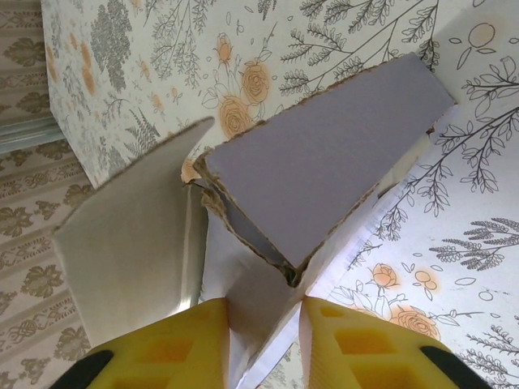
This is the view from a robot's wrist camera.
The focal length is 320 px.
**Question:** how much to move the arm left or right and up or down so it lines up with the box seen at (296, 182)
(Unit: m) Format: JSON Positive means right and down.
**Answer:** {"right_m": 0.007, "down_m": -0.042}

